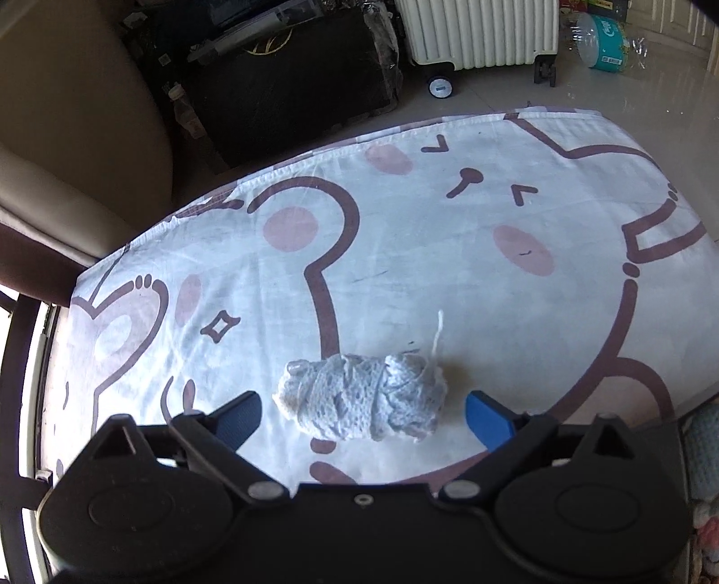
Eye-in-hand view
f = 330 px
From where the picture was taken, pixel [537, 104] is about 52.9 cm away.
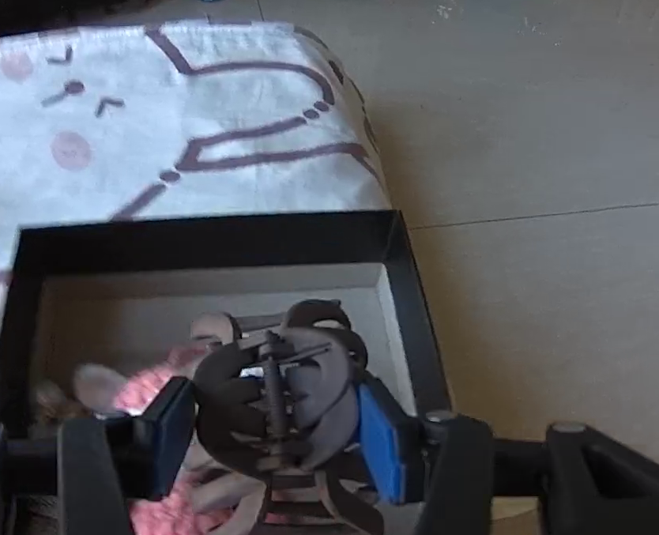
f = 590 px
From where the picture was taken, pixel [250, 272] is about 32.4 cm away.
